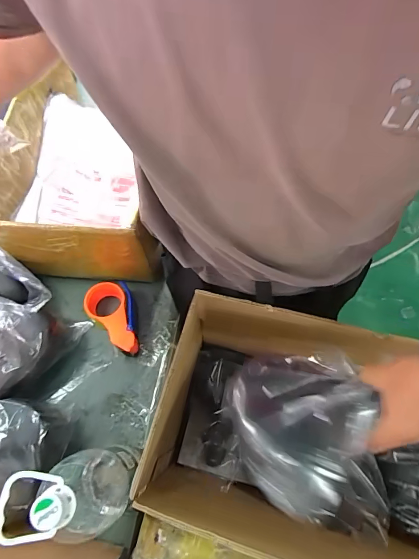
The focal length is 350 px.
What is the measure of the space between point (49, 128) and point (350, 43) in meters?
0.796

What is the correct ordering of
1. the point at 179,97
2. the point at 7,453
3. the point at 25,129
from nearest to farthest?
the point at 179,97 < the point at 7,453 < the point at 25,129

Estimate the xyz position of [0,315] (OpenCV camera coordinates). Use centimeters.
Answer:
(-38.2, 6.6, 64.5)

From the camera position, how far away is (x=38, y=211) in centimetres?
74.0

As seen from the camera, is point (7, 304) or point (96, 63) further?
point (7, 304)

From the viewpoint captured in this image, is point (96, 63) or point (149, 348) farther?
point (149, 348)

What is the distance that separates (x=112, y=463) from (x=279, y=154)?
0.616 m

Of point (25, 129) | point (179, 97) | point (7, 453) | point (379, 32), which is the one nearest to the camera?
point (379, 32)

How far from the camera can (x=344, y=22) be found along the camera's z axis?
0.530ft

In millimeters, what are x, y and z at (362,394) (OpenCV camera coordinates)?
(197, 148, 454)

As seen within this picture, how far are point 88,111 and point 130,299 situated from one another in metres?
0.485

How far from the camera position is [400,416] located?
1.392 feet

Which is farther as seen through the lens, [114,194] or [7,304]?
[114,194]

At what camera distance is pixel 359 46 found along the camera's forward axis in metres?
0.169

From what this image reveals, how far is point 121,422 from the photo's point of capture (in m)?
0.676

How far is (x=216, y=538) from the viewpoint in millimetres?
546

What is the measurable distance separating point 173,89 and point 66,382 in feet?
1.986

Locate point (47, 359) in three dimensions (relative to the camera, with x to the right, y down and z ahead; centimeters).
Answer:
(-30.4, 14.9, 66.1)

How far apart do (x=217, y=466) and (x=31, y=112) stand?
82.4cm

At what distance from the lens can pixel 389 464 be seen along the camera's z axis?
683 millimetres

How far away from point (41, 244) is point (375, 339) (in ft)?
1.859

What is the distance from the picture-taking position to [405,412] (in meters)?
0.422

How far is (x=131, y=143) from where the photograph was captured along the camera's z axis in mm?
303
